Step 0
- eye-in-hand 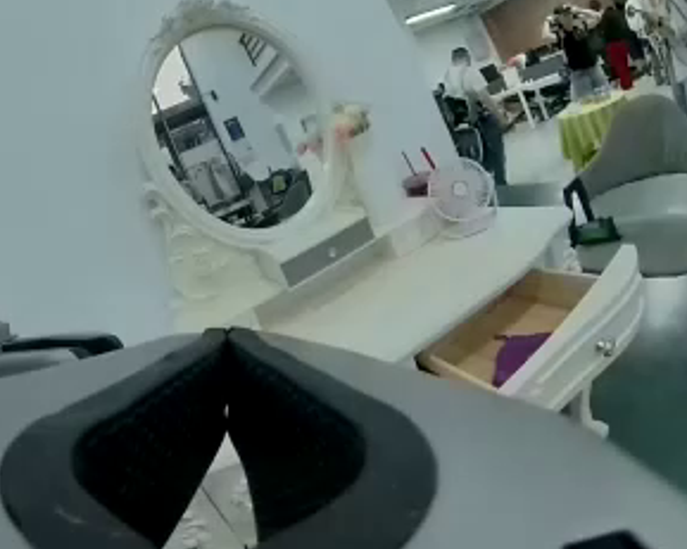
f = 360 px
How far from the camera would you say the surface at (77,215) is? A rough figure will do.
67 centimetres

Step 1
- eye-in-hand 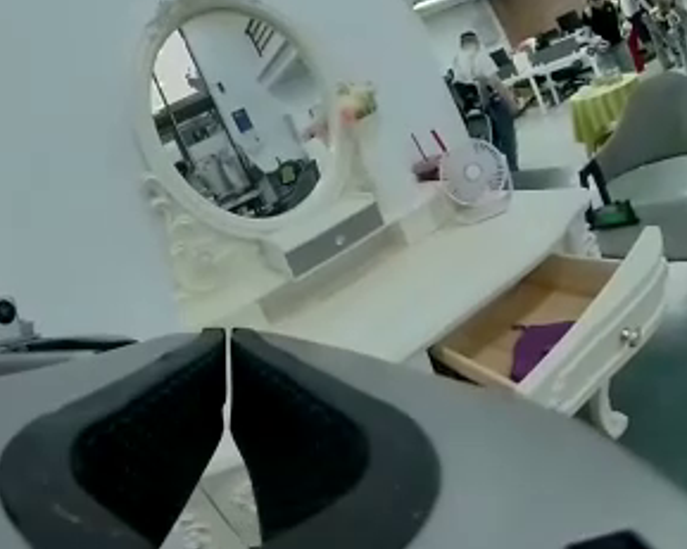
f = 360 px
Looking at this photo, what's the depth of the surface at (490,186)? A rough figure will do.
83 centimetres

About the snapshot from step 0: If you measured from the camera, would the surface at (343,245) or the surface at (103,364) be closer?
The surface at (103,364)

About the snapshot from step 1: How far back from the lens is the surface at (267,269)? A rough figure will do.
81 centimetres

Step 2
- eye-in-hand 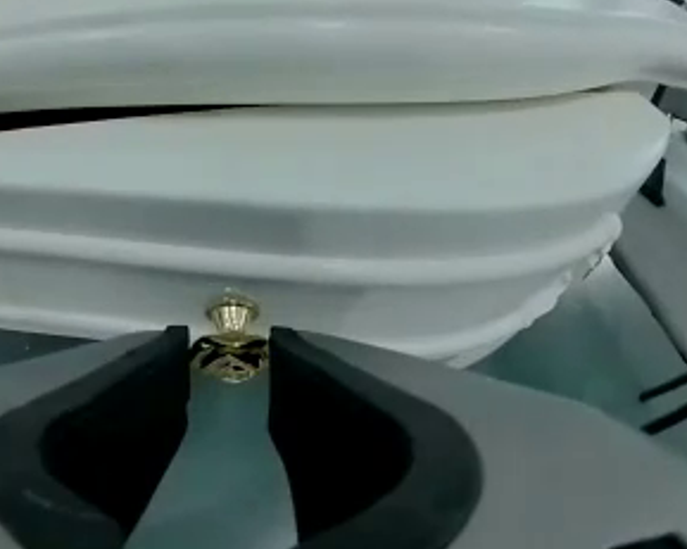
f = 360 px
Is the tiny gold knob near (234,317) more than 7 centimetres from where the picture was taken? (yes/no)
Yes

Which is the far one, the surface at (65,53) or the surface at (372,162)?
The surface at (372,162)

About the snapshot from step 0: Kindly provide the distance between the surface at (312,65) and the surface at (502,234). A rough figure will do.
65 centimetres

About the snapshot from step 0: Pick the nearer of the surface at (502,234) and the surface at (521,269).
The surface at (521,269)

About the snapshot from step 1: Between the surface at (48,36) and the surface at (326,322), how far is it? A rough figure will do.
93 centimetres

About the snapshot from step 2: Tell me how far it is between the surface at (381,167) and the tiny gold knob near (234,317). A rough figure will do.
7 centimetres

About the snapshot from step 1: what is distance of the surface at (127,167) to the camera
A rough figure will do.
68 centimetres

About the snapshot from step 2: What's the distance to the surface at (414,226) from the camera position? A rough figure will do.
11 centimetres

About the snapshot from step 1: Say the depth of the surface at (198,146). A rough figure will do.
80 centimetres

